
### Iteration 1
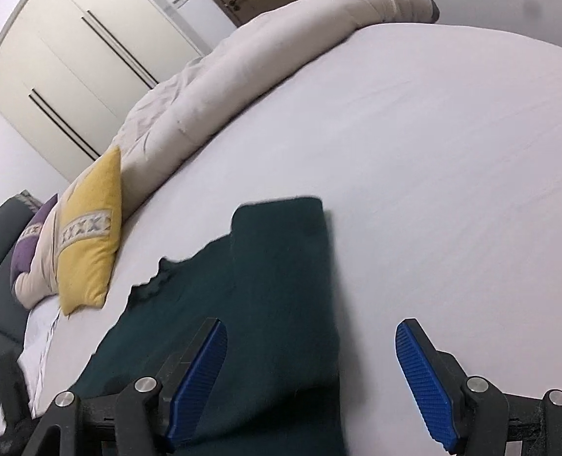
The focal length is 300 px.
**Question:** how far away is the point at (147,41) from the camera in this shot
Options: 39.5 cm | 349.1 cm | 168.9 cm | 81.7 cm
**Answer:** 168.9 cm

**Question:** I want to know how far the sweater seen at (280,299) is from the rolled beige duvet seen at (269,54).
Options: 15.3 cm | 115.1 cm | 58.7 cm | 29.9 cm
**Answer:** 58.7 cm


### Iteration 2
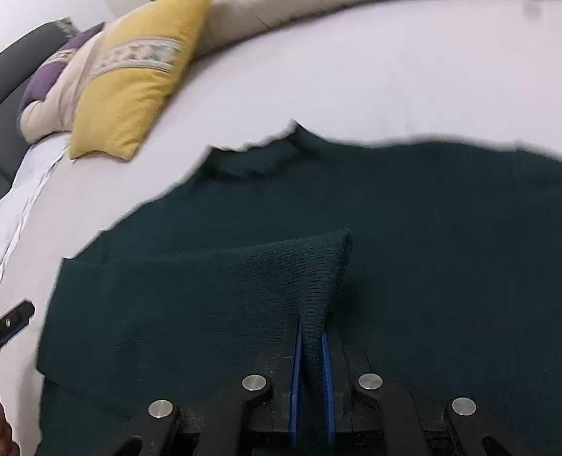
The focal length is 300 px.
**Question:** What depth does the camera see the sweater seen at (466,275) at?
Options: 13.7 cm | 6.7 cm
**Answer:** 13.7 cm

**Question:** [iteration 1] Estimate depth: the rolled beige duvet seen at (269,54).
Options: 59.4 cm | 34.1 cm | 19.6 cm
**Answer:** 59.4 cm

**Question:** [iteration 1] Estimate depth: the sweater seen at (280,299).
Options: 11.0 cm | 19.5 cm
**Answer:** 19.5 cm


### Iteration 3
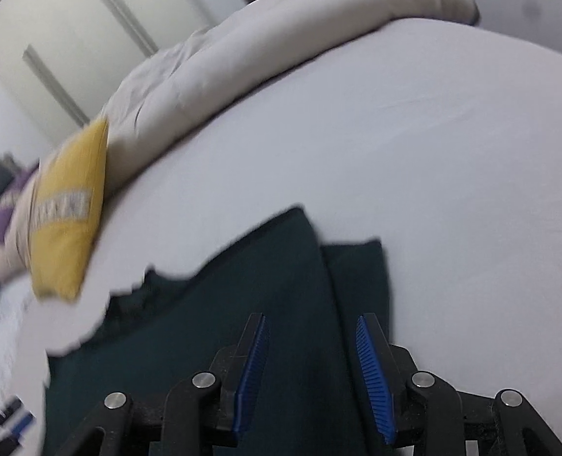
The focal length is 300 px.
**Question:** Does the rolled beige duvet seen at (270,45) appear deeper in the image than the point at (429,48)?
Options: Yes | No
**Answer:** Yes


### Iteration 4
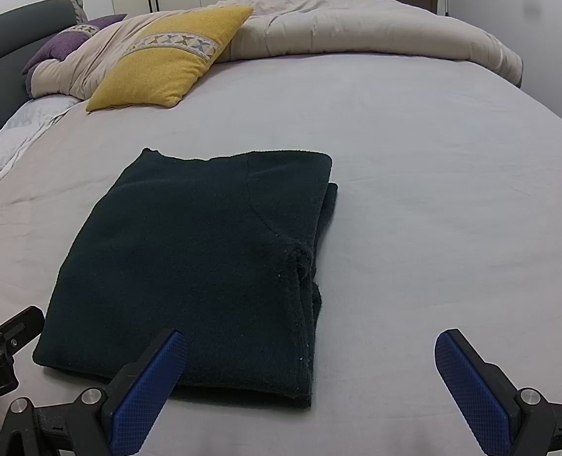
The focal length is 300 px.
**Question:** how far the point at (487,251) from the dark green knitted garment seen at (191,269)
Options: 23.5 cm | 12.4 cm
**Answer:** 23.5 cm

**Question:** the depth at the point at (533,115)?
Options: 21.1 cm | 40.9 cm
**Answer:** 40.9 cm

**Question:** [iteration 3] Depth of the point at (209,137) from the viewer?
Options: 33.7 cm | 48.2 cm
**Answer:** 48.2 cm

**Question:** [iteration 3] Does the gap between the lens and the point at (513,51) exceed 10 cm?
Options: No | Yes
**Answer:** Yes

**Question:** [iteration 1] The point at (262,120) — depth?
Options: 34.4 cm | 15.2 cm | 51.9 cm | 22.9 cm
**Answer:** 51.9 cm

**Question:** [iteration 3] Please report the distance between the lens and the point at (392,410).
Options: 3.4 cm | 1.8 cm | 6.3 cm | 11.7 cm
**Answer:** 6.3 cm

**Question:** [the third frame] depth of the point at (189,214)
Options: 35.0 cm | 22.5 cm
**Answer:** 35.0 cm

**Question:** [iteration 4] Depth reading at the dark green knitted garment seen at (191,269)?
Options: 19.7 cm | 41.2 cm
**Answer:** 19.7 cm

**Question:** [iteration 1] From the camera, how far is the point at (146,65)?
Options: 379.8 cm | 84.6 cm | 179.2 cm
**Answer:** 179.2 cm

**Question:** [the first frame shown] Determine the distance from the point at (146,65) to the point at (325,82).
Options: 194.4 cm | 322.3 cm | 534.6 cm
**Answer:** 194.4 cm

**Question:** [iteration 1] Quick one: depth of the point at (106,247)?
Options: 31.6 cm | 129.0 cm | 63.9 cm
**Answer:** 63.9 cm

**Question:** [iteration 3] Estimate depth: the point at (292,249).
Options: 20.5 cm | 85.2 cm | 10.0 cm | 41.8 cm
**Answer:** 20.5 cm

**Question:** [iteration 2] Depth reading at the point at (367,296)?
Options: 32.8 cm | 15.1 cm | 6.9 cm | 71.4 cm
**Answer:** 15.1 cm

